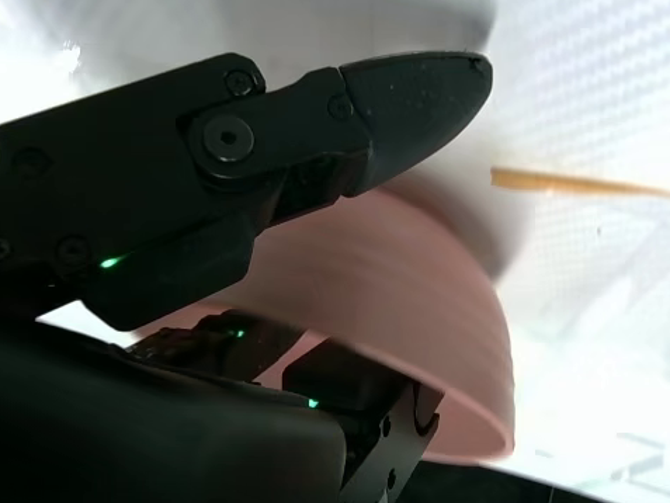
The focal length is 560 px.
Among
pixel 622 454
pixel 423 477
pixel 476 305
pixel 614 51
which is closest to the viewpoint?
pixel 614 51

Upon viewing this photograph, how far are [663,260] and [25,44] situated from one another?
0.209m

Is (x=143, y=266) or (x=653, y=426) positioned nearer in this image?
(x=143, y=266)

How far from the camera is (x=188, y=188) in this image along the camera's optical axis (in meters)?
0.083

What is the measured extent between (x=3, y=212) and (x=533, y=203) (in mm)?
134

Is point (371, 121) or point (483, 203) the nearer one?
point (371, 121)

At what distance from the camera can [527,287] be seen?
204 millimetres

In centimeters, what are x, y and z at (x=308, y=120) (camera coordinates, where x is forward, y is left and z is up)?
(8.7, 0.4, 2.0)

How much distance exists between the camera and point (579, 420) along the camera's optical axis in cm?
31.7

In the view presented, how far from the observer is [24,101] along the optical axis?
211mm

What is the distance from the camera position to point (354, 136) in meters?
0.086

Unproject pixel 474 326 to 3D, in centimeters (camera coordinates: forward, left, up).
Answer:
(13.8, -3.5, -1.9)

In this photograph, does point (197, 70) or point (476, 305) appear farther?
point (476, 305)

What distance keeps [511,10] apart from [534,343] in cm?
16.9

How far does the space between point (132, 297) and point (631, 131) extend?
0.372 feet

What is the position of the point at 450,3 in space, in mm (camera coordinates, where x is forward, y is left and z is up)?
(115, -24, 51)

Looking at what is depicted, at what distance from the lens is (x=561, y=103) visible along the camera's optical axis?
127 mm

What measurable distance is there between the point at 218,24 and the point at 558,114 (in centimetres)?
8.7

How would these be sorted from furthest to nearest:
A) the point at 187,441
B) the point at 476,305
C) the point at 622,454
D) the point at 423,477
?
the point at 423,477
the point at 622,454
the point at 476,305
the point at 187,441

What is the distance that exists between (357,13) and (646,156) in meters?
0.077

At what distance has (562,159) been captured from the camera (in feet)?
0.466

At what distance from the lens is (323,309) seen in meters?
0.122

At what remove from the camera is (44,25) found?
0.169m
